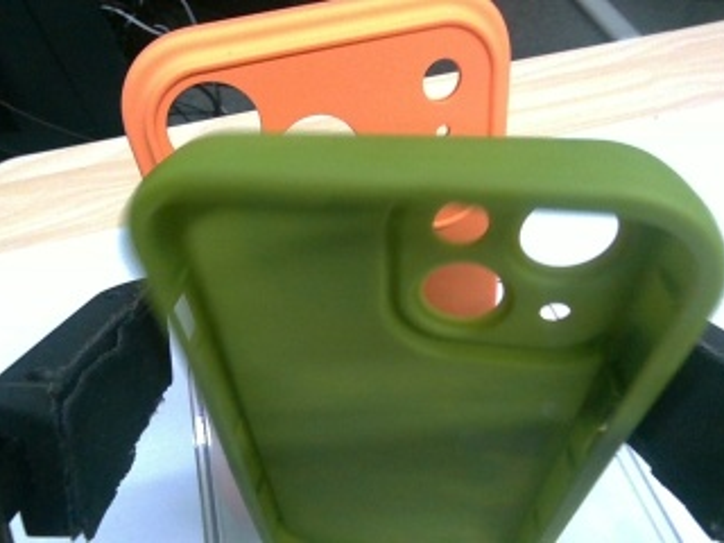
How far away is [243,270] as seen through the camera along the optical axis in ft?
0.23

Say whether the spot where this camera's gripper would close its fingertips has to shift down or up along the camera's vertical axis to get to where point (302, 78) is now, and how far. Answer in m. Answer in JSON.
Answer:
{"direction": "up", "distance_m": 0.042}

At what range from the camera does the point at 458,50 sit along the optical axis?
3.56 inches

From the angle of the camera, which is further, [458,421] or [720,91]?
[720,91]

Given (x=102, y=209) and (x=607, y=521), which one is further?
(x=102, y=209)

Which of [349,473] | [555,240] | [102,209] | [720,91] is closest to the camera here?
[349,473]

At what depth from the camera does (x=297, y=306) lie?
7.6 cm

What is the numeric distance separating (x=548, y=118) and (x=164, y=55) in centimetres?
29.1

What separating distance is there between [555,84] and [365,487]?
317 millimetres

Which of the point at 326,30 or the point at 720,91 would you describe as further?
the point at 720,91

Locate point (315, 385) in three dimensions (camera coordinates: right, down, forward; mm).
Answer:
(-8, 20, 87)

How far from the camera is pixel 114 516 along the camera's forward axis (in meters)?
0.18

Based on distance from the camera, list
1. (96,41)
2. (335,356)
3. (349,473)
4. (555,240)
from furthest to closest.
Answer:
(96,41), (555,240), (349,473), (335,356)

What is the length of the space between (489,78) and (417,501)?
91 millimetres

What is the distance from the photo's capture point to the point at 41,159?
0.996 feet

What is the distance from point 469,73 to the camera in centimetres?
9.3

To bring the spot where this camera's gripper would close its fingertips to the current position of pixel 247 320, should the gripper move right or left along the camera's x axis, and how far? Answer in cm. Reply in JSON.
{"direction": "left", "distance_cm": 2.0}

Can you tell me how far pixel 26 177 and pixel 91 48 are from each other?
0.90 meters

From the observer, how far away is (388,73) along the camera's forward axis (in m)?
0.09

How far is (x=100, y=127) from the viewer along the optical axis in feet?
3.75

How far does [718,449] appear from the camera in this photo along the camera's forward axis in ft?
0.23

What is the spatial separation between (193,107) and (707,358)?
1.43 meters

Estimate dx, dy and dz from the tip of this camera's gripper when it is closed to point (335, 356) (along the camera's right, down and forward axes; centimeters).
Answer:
(-0.7, 0.7, -3.2)

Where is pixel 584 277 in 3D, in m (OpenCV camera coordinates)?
(0.032, 0.001, 0.073)

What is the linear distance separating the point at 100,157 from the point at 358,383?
29.1cm

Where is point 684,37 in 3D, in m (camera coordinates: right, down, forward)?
(0.231, -0.169, 0.367)

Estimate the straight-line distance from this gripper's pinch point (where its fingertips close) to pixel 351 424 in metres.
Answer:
0.03
